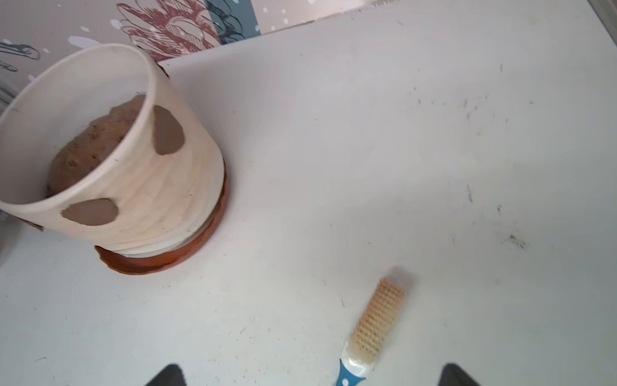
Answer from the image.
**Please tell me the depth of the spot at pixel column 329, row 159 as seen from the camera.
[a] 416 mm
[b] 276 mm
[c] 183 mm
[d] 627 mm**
a

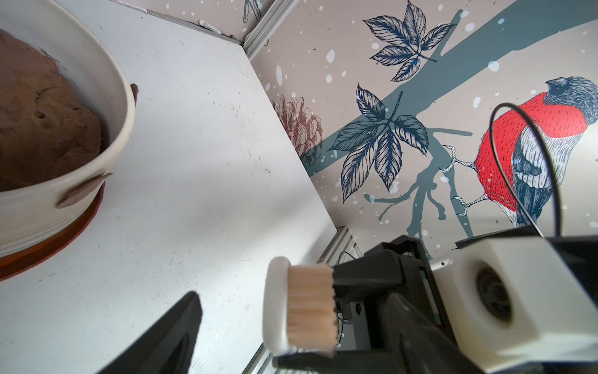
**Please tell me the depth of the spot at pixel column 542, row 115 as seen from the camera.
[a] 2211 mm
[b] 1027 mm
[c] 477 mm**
c

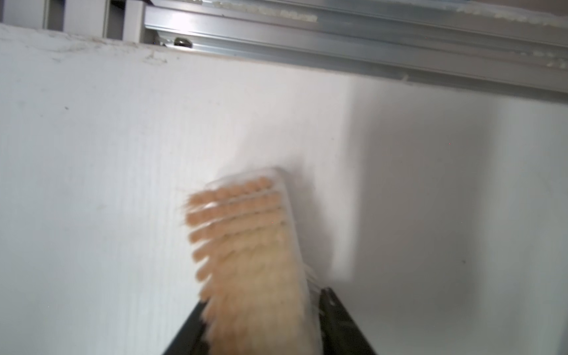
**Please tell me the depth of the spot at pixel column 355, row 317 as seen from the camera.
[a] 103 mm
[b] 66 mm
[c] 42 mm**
a

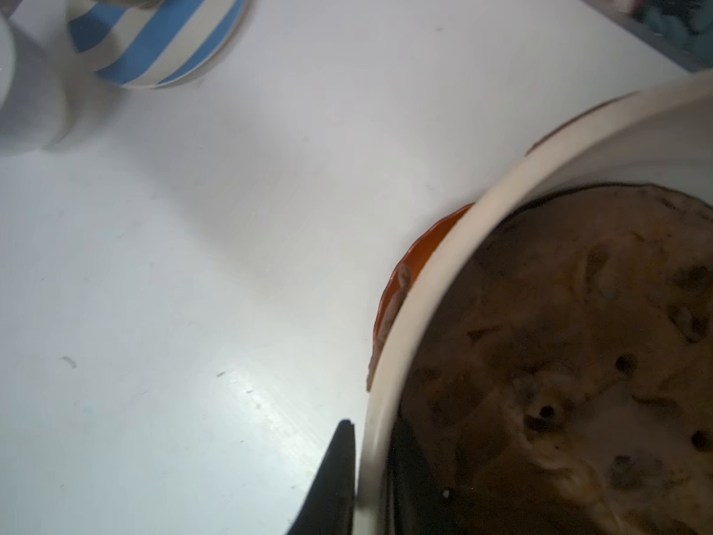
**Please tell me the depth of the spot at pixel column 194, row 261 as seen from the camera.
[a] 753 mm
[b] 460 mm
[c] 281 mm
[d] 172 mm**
c

